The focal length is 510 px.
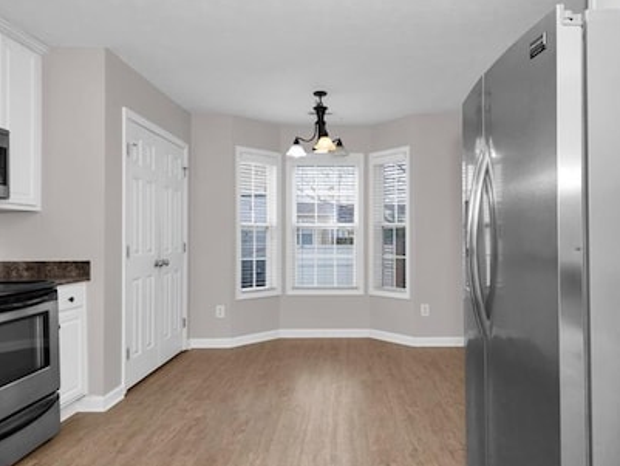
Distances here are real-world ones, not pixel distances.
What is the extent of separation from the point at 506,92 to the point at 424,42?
6.27ft

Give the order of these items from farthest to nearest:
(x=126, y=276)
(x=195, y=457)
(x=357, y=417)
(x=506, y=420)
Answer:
(x=126, y=276), (x=357, y=417), (x=195, y=457), (x=506, y=420)

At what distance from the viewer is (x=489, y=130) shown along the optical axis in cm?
181

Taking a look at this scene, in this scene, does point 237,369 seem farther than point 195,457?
Yes

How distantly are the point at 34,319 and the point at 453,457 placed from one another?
236 cm

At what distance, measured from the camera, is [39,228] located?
3.58 meters

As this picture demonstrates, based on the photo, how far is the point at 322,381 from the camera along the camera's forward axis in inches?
162

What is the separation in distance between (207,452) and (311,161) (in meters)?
3.76

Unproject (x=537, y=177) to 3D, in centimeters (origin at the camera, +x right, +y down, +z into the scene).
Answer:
(66, -16, 143)

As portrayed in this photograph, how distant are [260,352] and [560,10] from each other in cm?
444

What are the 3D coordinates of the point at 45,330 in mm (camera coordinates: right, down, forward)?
(-1476, 547, 2970)

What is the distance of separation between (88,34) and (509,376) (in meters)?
3.18

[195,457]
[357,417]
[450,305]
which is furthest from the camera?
[450,305]

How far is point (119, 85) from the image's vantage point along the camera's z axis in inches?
150

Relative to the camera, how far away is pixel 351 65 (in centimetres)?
384

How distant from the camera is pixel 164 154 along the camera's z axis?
186 inches

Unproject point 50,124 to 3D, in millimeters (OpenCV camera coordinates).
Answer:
(-1742, -730, 3578)

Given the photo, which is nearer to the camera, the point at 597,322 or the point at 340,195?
the point at 597,322

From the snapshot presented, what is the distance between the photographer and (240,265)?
18.4ft

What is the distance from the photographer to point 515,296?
1.56 m

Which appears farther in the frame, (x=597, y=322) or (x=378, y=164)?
(x=378, y=164)

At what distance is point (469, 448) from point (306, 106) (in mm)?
3634

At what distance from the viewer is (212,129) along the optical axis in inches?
216
